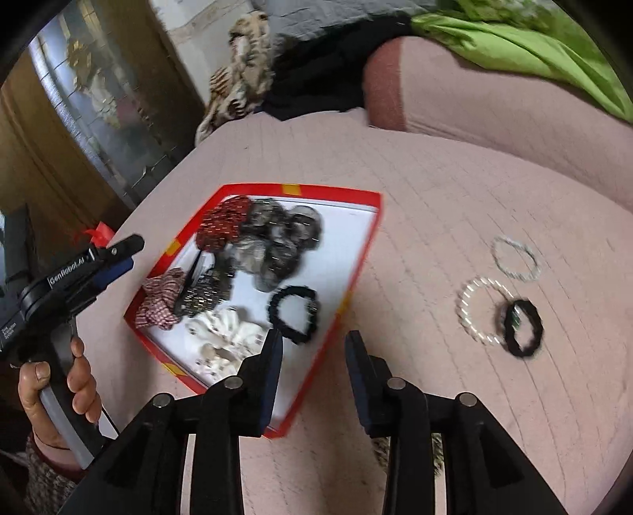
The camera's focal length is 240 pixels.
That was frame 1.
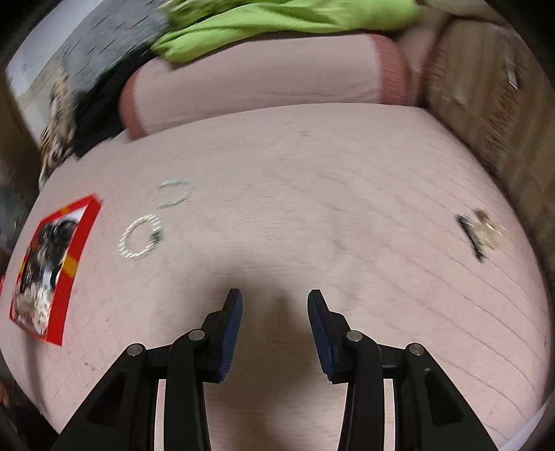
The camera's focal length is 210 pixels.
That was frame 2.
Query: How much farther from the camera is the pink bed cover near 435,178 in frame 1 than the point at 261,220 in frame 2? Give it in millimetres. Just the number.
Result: 59
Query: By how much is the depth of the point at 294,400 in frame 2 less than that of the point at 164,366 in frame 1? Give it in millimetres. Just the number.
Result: 70
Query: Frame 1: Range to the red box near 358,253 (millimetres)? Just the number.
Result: 246
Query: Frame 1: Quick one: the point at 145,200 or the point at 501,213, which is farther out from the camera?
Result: point at 145,200
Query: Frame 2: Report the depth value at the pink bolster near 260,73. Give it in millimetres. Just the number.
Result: 370
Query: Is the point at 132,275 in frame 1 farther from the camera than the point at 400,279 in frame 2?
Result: yep
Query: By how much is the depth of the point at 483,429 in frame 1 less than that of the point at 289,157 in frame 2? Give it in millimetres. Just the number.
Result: 234
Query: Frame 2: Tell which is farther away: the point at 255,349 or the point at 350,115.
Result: point at 350,115
